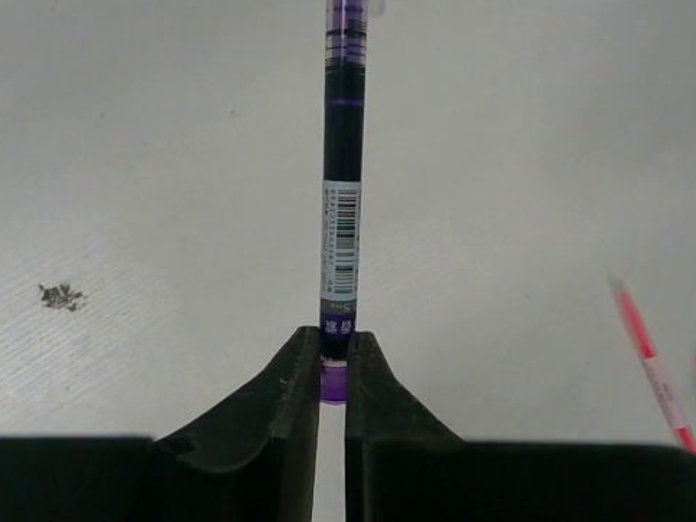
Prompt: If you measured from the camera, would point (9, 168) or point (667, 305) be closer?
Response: Point (9, 168).

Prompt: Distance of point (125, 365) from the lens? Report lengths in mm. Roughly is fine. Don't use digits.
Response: Two hundred ninety-one millimetres.

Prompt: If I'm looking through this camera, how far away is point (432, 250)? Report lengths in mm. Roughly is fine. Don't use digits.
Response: Three hundred forty-two millimetres.

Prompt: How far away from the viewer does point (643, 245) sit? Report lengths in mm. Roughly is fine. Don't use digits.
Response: Three hundred seventy-eight millimetres.

